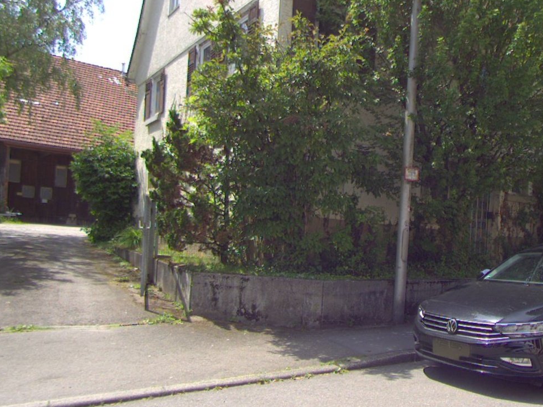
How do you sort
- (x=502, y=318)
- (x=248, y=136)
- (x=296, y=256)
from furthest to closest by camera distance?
(x=296, y=256)
(x=248, y=136)
(x=502, y=318)

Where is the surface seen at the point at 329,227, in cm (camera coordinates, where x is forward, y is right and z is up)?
(982, 106, -42)

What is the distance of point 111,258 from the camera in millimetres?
13076

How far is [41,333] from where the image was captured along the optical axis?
6.79 m

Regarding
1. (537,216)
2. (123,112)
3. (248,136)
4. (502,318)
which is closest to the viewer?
(502,318)

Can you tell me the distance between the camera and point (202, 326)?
25.1 feet

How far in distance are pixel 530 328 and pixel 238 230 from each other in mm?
5856

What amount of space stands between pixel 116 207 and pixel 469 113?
38.5 ft

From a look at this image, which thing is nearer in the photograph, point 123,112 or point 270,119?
point 270,119

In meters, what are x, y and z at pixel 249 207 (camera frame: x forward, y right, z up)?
(8.25, -0.31, -0.07)

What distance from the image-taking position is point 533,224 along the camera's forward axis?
42.7ft

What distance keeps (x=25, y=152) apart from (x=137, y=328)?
2923cm

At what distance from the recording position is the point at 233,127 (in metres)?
8.14

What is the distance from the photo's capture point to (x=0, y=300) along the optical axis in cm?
837

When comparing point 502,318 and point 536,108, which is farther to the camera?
point 536,108

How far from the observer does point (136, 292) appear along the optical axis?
31.1 feet

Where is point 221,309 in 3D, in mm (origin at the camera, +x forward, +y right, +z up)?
(8237, -731, -1527)

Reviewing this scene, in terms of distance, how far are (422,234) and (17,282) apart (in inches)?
302

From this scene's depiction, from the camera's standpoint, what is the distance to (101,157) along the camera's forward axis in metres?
17.0

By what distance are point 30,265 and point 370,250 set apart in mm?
6890

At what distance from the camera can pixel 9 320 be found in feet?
24.1

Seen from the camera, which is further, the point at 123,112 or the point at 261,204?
the point at 123,112

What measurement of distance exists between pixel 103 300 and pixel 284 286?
9.56 feet
